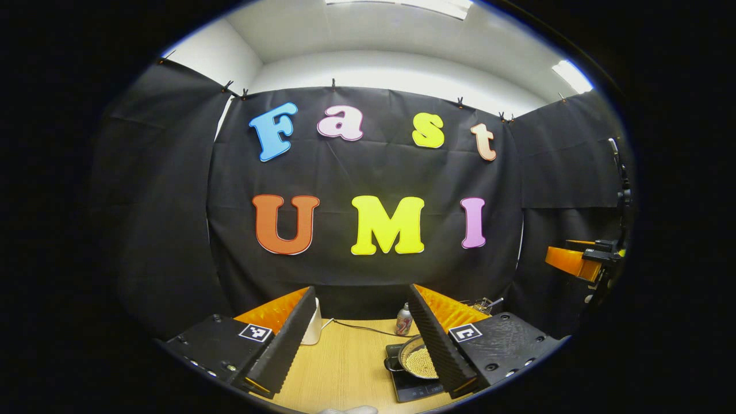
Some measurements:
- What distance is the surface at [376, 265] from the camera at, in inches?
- ~28.3 in
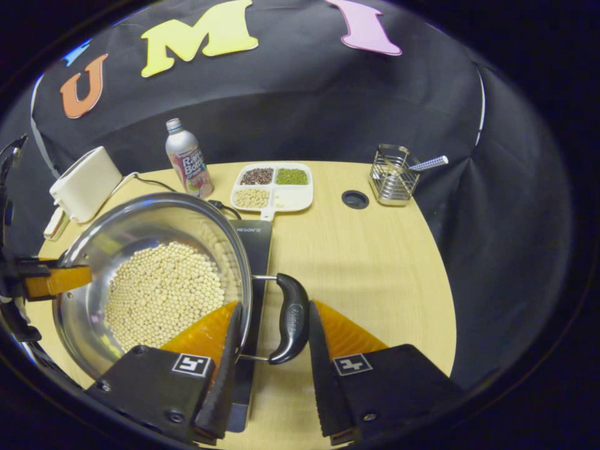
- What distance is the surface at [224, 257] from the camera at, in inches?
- ~7.1 in
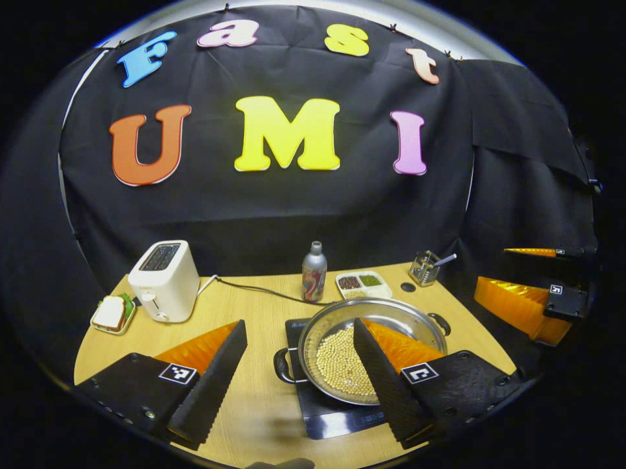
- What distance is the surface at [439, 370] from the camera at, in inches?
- ~2.4 in
